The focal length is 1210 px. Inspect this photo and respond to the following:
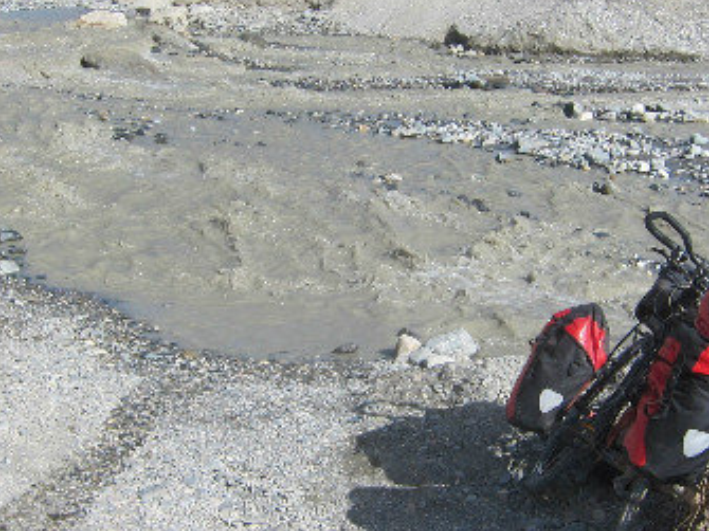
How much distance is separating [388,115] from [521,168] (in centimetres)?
297

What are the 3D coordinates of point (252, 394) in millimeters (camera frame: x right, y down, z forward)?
(-565, 720, 6733)

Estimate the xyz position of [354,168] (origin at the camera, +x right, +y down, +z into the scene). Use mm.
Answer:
(2, -962, 11933)

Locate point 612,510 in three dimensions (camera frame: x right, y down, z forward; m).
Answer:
(1.08, 1.03, 5.05)

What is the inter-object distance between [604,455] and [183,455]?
2.09m

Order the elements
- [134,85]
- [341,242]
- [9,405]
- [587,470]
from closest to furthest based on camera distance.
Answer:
1. [587,470]
2. [9,405]
3. [341,242]
4. [134,85]

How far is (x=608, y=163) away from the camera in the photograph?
39.9ft

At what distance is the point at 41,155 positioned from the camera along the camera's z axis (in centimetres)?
1199

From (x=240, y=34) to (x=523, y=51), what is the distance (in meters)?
4.81

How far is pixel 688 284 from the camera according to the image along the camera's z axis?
463 centimetres

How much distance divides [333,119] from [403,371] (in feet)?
25.6

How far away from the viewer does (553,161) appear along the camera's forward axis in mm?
12258

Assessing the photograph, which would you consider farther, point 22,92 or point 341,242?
point 22,92

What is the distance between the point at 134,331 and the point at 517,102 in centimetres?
860

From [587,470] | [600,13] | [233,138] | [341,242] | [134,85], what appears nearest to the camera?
[587,470]

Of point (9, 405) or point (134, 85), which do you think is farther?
point (134, 85)

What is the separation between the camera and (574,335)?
524 cm

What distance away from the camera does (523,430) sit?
214 inches

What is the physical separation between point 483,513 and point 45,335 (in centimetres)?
350

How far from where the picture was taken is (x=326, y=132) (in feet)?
44.9

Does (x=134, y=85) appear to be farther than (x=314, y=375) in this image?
Yes

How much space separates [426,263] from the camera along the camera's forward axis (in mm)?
9072

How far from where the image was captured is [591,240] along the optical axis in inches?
380
